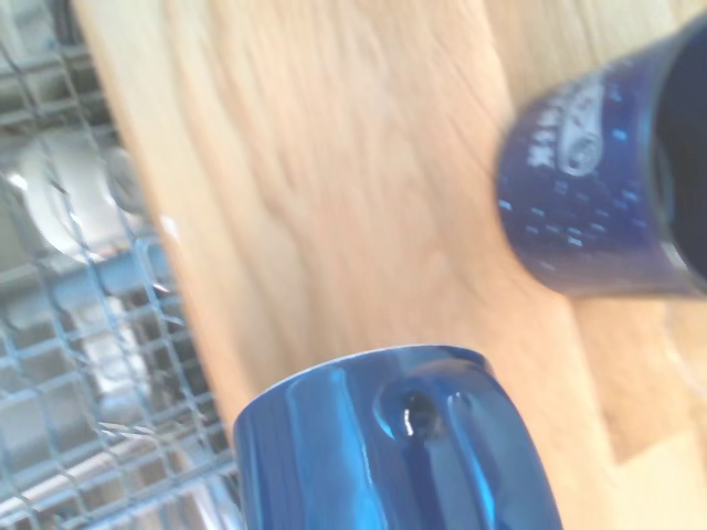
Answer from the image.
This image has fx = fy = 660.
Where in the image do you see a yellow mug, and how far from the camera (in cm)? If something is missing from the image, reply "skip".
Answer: skip
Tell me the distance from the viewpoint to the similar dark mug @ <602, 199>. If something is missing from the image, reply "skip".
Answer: around 21.8 centimeters
